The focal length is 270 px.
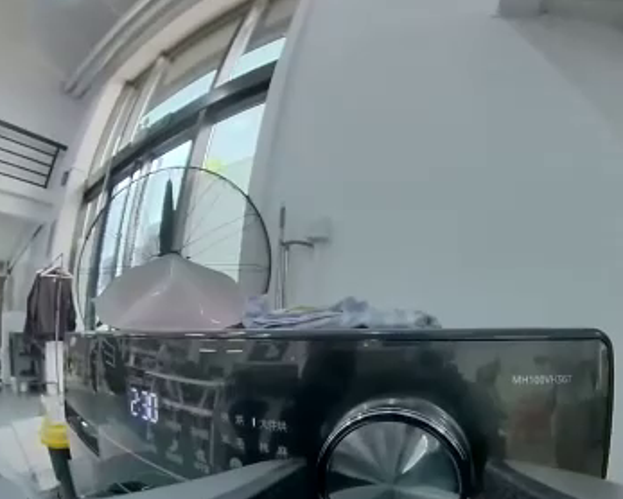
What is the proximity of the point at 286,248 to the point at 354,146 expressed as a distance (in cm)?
47.5

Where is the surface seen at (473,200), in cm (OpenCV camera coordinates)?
(51.0, -18.7, 80.6)

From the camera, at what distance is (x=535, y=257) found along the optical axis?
2.155 feet

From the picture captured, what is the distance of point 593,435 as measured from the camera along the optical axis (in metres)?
0.056

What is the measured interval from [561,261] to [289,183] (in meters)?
1.043

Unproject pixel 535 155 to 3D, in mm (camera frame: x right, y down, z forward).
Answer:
(722, -377, 743)

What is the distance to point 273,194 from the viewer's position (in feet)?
3.980

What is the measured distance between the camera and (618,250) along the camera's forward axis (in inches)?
20.61

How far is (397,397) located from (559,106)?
1242mm

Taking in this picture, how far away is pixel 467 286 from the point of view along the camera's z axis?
29.10 inches

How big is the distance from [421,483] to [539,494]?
45 millimetres

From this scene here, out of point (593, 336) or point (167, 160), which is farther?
point (167, 160)

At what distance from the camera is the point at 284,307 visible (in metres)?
0.999

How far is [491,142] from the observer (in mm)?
832

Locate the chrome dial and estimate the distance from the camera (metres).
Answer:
(392, 472), 0.078 metres

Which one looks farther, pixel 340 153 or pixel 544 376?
pixel 340 153

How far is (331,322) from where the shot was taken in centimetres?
27.0

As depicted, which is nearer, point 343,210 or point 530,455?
point 530,455
